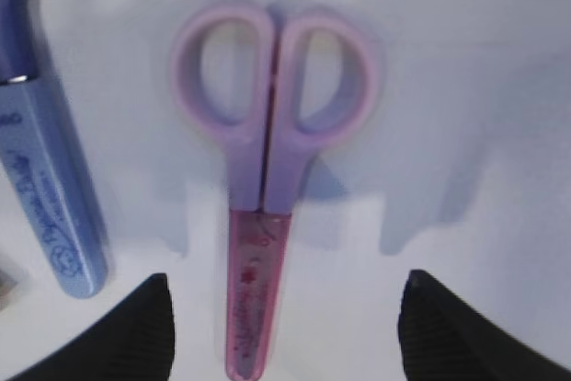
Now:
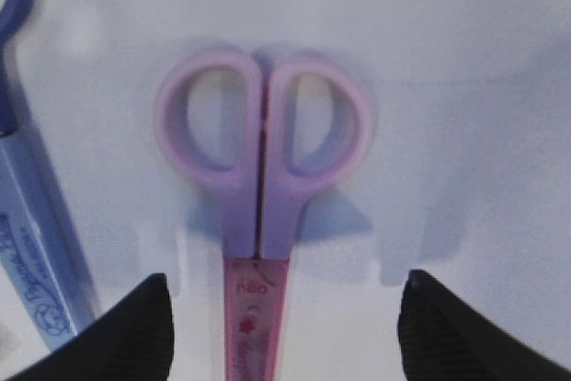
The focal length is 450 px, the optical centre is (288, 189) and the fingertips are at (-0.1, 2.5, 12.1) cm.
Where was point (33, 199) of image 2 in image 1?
[52, 143]
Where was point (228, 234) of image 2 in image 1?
[234, 187]
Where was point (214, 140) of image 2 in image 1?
[226, 93]
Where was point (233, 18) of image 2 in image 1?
out of view
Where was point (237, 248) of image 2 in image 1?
[242, 201]
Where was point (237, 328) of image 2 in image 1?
[239, 278]
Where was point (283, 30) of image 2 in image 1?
out of view
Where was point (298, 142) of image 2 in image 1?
[306, 98]
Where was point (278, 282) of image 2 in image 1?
[279, 236]
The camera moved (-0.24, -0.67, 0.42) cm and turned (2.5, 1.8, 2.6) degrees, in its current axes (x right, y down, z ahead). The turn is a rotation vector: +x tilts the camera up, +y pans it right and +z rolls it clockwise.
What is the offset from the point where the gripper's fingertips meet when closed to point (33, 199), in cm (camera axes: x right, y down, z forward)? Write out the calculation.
Same point in image 1: (52, 143)
Lens distortion: small
Corrected for the turn = (52, 143) rotated by (-2.5, -1.8, -2.6) degrees = (33, 173)
Parallax in y = 173 - 199 = -26 px
Pixels from centre = 173 - 189 = -16 px
Depth = (focal length * move down - pixels from centre * move ahead) / parallax = (450 * (-0.67) - (-16) * 0.42) / (-26) = (-301.5 - (-6.72)) / (-26) = -294.78 / (-26) = 11.3 cm
Right of the camera = (x - centre x) * depth / focal length = (33 - 288) * 11.3 / 450 = -6.4 cm
Down from the camera = (y - centre y) * depth / focal length = (199 - 189) * 11.3 / 450 = 0.3 cm
Offset = (right, down, depth) - fingertips = (-6.4, 0.3, 11.3) - (-0.1, 2.5, 12.1) = (-6.3, -2.2, -0.8) cm
Between the fingers? no
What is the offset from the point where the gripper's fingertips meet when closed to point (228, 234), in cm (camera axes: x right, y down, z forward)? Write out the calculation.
Same point in image 1: (234, 187)
Lens distortion: small
Corrected for the turn = (234, 187) rotated by (-2.5, -1.8, -2.6) degrees = (220, 209)
Parallax in y = 209 - 234 = -25 px
Pixels from centre = 209 - 189 = 20 px
Depth = (focal length * move down - pixels from centre * move ahead) / parallax = (450 * (-0.67) - 20 * 0.42) / (-25) = (-301.5 - 8.4) / (-25) = -309.9 / (-25) = 12.4 cm
Right of the camera = (x - centre x) * depth / focal length = (228 - 288) * 12.4 / 450 = -1.7 cm
Down from the camera = (y - centre y) * depth / focal length = (234 - 189) * 12.4 / 450 = 1.2 cm
Offset = (right, down, depth) - fingertips = (-1.7, 1.2, 12.4) - (-0.1, 2.5, 12.1) = (-1.6, -1.3, 0.3) cm
Between the fingers? maybe
